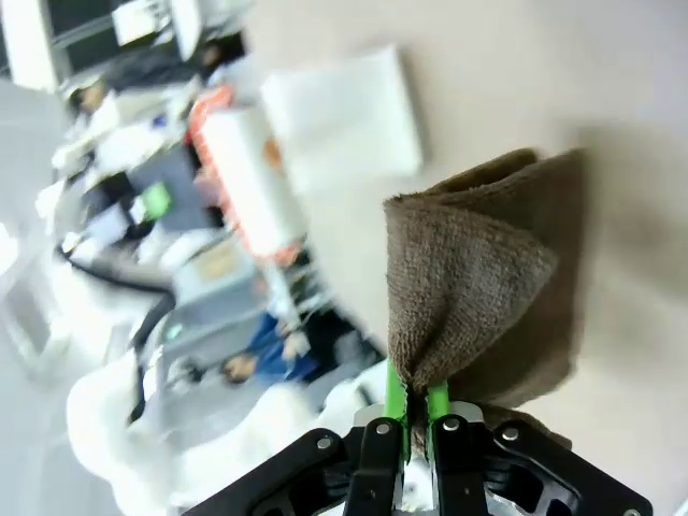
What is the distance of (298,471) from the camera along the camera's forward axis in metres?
0.093

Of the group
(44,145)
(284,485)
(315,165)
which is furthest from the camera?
(44,145)

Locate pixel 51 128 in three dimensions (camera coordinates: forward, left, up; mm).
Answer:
(3661, 3499, 1723)

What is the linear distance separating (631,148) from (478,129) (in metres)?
0.112

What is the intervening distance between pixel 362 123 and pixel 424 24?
0.095 meters

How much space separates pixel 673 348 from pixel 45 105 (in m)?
5.550

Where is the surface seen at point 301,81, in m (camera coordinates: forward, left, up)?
(0.293, 0.029, 0.153)

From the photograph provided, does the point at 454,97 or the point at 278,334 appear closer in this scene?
the point at 454,97

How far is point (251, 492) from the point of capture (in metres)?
0.085

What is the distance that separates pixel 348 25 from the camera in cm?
31.4

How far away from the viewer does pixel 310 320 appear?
2.320m

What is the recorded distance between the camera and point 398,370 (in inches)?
5.20

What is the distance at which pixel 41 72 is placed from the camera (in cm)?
354.4

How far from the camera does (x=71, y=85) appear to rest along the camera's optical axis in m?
4.237

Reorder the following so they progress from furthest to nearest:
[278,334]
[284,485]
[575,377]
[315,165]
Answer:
[278,334]
[315,165]
[575,377]
[284,485]

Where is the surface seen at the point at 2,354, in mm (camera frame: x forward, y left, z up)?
(1706, 2027, -511)

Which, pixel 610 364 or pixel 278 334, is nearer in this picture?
pixel 610 364

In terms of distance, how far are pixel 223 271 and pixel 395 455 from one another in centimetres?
303.5

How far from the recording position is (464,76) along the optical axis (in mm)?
224

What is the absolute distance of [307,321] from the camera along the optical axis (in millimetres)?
2312

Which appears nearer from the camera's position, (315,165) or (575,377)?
(575,377)

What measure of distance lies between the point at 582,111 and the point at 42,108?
17.373 feet

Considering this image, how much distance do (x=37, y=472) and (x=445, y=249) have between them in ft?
8.140
